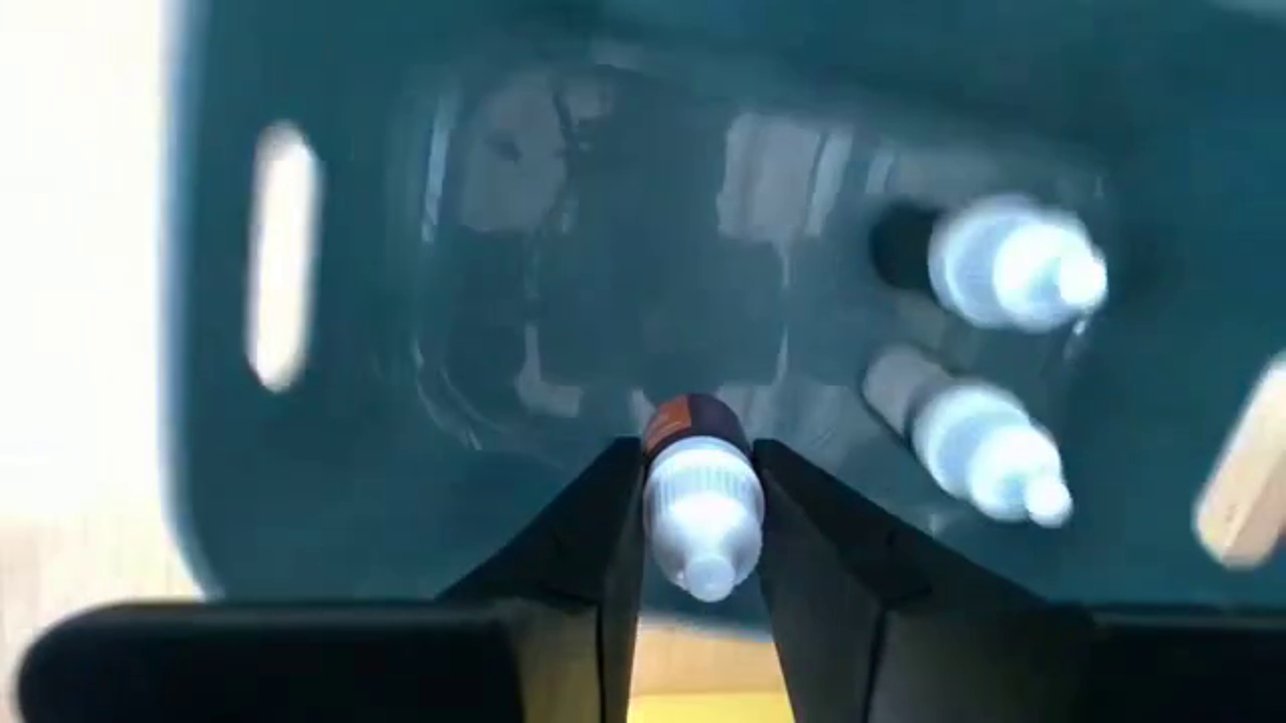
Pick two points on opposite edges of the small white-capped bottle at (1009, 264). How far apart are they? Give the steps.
Actual size: about 2.6 cm
Endpoints: (929, 264), (1104, 264)
Size in pixels = 1104 - 929 = 175 px
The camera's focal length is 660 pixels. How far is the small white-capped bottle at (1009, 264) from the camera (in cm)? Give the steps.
Depth = focal length * actual size / size in pixels = 660 * 2.6 / 175 = 9.8 cm
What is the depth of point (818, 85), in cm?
12.0
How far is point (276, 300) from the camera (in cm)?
13.3
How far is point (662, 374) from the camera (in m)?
0.136
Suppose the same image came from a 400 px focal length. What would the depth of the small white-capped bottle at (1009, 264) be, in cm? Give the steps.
Depth = focal length * actual size / size in pixels = 400 * 2.6 / 175 = 5.9 cm
